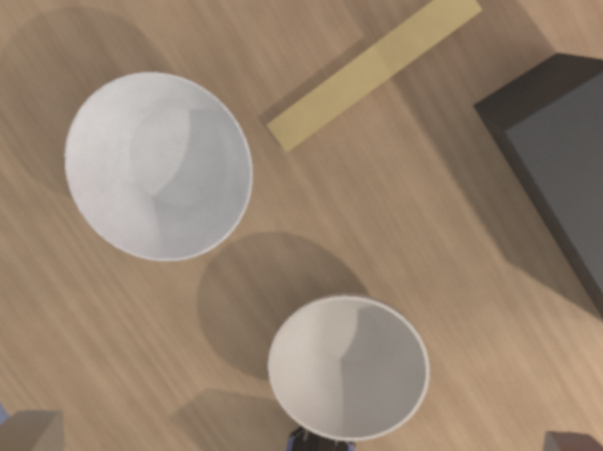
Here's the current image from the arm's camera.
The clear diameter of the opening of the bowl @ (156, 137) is 11 cm.
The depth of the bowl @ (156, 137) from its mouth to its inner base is 4 cm.
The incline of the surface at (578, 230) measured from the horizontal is 0°.
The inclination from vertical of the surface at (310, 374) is 35°.
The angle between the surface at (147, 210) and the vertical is 31°.
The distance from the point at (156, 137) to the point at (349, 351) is 20 cm.
